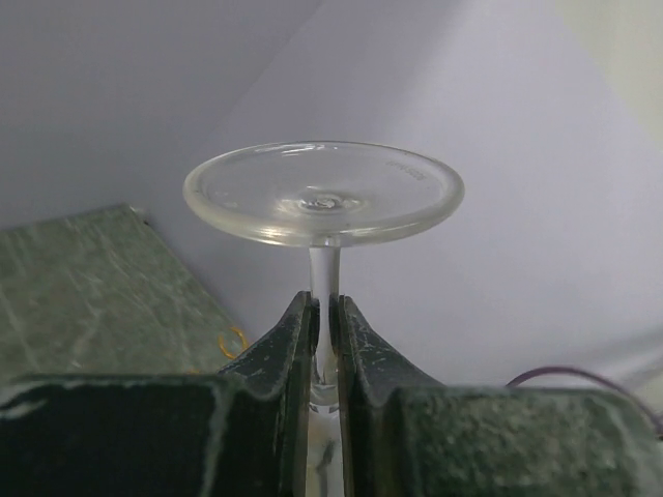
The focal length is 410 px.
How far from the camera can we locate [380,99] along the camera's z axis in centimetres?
76.3

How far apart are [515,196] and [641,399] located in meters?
0.487

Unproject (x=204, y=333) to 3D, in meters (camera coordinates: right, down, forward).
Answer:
(-0.265, 0.174, 0.852)

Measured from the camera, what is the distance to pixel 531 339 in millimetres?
824

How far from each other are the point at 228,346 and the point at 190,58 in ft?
1.864

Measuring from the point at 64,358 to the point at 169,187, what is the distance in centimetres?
45.5

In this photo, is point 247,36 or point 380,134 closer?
point 247,36

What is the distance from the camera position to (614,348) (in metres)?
0.787

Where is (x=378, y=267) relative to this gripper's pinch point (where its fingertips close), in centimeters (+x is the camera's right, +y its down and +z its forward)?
(10.0, 1.6, 70.6)

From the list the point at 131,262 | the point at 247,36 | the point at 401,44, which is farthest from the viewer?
the point at 131,262

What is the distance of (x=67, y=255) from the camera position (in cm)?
72.5

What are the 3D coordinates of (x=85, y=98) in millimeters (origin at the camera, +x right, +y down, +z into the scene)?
(-331, -206, 543)

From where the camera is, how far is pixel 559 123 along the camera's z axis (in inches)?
27.67

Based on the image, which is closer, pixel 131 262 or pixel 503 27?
pixel 503 27

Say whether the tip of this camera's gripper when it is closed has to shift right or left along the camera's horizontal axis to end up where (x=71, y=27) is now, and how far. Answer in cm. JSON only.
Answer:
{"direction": "left", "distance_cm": 28.5}

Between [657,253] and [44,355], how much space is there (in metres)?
1.033

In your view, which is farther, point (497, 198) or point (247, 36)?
point (497, 198)

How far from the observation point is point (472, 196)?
77.3 centimetres

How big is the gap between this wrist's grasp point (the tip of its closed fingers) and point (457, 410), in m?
0.117

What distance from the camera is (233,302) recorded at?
3.209ft

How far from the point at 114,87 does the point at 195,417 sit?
653mm

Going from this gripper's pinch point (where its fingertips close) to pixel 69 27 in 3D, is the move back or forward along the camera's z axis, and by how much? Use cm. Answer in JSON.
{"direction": "forward", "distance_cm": 29.0}

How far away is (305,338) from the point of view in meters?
0.113

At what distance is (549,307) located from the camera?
31.43 inches

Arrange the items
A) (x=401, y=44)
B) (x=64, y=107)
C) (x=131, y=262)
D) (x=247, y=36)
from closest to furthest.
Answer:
(x=64, y=107) → (x=247, y=36) → (x=401, y=44) → (x=131, y=262)

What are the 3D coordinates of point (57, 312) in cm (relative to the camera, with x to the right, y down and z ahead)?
(-43.9, 9.8, 64.6)

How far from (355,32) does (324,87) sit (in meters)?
0.111
